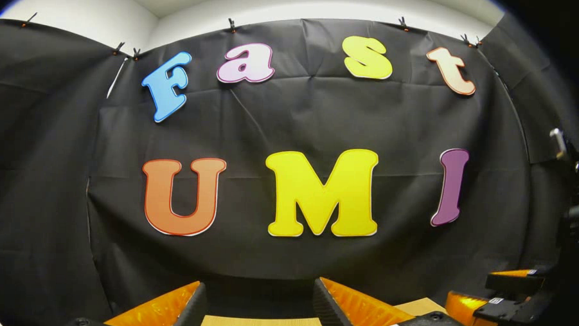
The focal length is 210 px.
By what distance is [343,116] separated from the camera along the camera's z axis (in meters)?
0.587

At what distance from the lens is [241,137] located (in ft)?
1.869

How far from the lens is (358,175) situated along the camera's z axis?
1.827 feet

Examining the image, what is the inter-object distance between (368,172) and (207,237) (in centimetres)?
49.9

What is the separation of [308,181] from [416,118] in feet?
1.432

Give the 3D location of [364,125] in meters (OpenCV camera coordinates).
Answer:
(0.224, -0.130, 0.583)

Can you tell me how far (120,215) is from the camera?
0.476 m

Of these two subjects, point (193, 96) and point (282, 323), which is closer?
point (282, 323)

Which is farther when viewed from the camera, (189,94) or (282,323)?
(189,94)

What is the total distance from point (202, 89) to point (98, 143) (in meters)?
0.462

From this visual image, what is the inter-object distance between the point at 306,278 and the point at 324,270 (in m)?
0.059

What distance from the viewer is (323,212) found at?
538 millimetres

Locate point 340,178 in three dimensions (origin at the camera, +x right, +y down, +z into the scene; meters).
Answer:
(0.140, 0.045, 0.554)

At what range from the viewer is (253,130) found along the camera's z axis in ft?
1.874

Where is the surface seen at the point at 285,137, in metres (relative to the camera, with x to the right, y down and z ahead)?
(-0.010, -0.081, 0.568)

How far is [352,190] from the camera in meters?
0.551

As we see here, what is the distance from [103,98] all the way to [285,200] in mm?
868

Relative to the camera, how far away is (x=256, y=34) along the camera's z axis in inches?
25.87

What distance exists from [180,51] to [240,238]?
2.836 feet

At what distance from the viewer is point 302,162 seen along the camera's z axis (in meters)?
0.557
